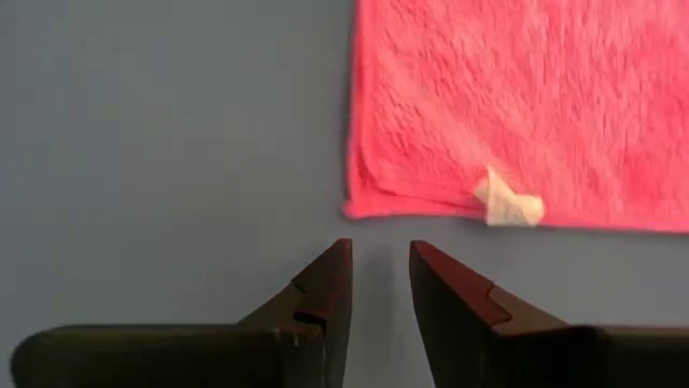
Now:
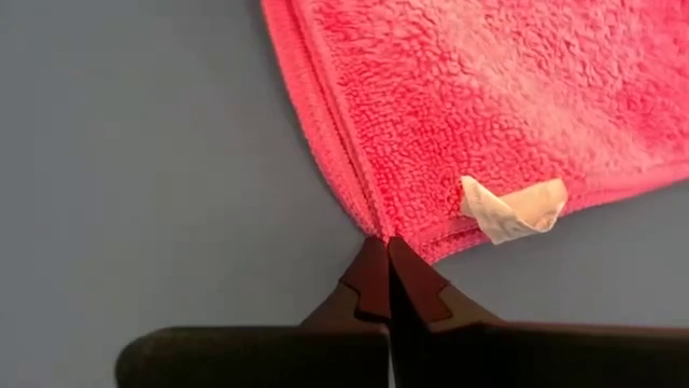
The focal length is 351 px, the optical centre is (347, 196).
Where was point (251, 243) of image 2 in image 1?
[280, 189]
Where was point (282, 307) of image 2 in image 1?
[292, 248]
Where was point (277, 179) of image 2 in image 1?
[314, 146]
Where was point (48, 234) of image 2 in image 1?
[103, 128]
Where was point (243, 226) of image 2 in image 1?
[277, 174]
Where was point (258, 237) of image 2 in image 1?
[287, 186]
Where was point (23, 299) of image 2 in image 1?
[61, 175]
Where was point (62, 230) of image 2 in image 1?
[117, 128]
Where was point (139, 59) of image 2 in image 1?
[226, 16]
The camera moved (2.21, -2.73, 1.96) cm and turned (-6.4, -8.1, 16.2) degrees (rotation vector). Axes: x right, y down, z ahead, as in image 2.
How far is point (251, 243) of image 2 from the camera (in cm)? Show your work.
Same point in image 1: (280, 189)
Lens distortion: small
Corrected for the turn = (280, 189) rotated by (6.4, 8.1, -16.2) degrees = (325, 162)
Disparity in y = 162 − 243 = -81 px
Pixels from centre = 162 − 196 = -34 px
Depth = (focal length × move down − pixels from centre × move ahead) ÷ disparity = (351 × (-2.73) − (-34) × 1.96) ÷ (-81) = (-958.23 − (-66.64)) ÷ (-81) = -891.59 ÷ (-81) = 11.0 cm
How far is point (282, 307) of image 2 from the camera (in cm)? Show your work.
Same point in image 1: (292, 248)
Lens distortion: small
Corrected for the turn = (292, 248) rotated by (6.4, 8.1, -16.2) degrees = (353, 215)
Disparity in y = 215 − 307 = -92 px
Pixels from centre = 215 − 196 = 19 px
Depth = (focal length × move down − pixels from centre × move ahead) ÷ disparity = (351 × (-2.73) − 19 × 1.96) ÷ (-92) = (-958.23 − 37.24) ÷ (-92) = -995.47 ÷ (-92) = 10.8 cm
